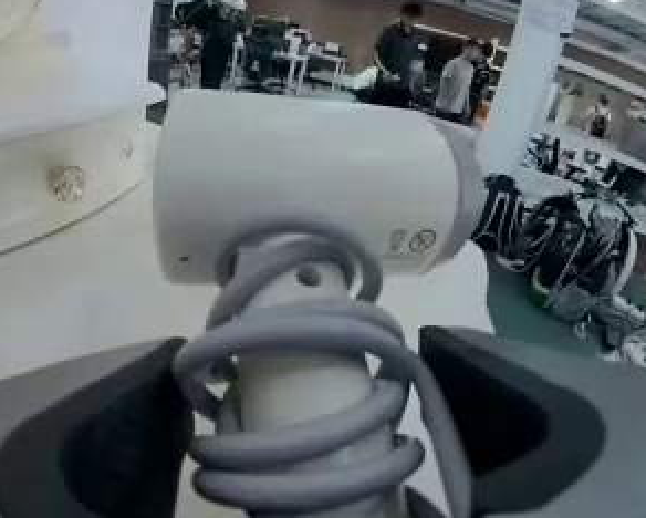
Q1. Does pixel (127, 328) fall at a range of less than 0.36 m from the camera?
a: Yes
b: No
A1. a

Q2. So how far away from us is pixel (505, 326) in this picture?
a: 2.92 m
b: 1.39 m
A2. b

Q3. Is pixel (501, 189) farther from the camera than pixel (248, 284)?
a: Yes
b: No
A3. a

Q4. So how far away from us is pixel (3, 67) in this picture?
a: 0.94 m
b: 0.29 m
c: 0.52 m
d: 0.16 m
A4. d

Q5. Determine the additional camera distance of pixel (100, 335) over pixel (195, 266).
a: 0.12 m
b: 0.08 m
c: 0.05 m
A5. c

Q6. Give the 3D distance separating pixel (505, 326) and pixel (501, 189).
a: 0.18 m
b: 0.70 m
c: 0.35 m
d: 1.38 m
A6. b

